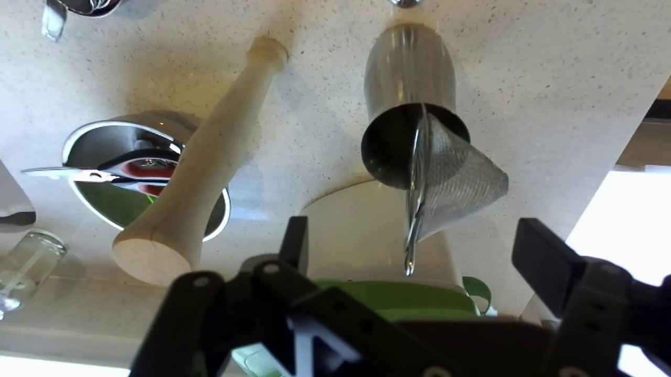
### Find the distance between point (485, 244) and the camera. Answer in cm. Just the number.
59.3

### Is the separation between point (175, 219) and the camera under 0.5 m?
yes

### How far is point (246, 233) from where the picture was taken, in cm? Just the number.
62.3

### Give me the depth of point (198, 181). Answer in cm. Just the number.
23.8

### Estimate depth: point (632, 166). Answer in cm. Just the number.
121.2

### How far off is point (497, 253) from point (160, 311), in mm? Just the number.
591

